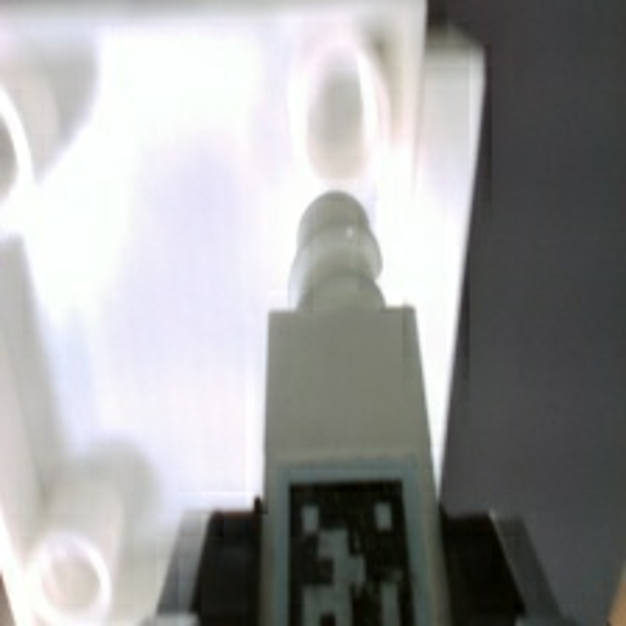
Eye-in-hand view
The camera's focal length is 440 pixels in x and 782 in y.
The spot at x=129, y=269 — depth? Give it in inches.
6.8 inches
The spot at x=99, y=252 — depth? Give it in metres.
0.173 metres
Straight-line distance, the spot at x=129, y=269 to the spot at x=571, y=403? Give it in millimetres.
218 millimetres
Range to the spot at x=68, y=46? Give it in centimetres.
15.1 centimetres
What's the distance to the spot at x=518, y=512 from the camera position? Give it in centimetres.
25.2 centimetres
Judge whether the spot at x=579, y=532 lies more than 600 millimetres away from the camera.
no
